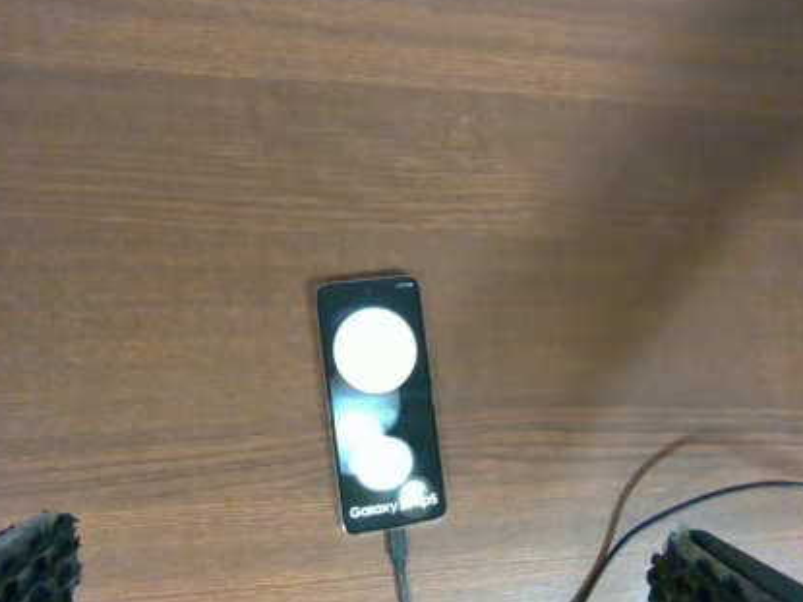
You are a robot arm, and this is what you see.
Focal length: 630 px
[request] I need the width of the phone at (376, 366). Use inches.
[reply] 2.8 in.
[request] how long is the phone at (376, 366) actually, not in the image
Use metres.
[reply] 0.164 m.
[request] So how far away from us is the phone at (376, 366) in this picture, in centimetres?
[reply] 41.9 cm.
